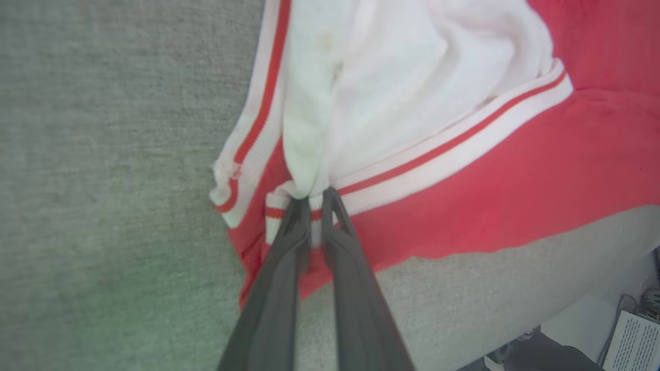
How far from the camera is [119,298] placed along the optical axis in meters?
0.080

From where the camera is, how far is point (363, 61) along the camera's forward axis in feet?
0.295

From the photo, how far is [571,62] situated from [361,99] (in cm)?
13.1

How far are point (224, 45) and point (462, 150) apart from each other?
106 millimetres

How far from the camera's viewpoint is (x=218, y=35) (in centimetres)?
7.8

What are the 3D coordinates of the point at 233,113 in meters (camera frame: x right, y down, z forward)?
(-0.031, -0.021, 0.083)

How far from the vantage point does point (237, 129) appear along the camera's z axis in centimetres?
8.4

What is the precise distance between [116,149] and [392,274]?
4.74 inches

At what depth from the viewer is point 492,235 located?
0.462 feet

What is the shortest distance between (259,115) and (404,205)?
7.2 centimetres

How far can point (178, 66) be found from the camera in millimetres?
76

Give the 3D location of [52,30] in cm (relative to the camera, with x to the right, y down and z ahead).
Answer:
(-7.6, -4.0, 6.4)

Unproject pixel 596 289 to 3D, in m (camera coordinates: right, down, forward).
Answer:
(0.249, 0.107, 0.222)

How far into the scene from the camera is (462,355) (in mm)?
161

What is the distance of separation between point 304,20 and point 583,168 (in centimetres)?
19.4

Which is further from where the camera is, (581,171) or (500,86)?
(581,171)

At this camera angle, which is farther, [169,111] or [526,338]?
[526,338]

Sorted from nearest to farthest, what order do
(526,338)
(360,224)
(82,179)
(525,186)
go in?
1. (82,179)
2. (360,224)
3. (525,186)
4. (526,338)

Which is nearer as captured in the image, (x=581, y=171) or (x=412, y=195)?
(x=412, y=195)

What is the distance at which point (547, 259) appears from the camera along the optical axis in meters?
0.174

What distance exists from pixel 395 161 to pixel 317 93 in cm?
4.5

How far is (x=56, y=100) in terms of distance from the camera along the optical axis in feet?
0.220

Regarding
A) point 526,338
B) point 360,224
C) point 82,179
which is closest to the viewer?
point 82,179
